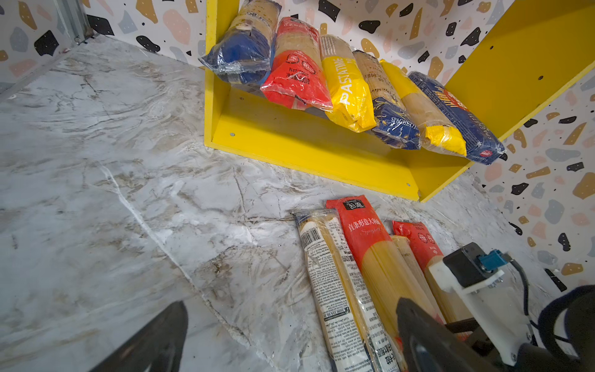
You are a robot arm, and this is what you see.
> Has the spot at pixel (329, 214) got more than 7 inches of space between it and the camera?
Yes.
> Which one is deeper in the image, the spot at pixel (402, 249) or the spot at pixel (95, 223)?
The spot at pixel (402, 249).
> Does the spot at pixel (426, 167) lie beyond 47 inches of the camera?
No.
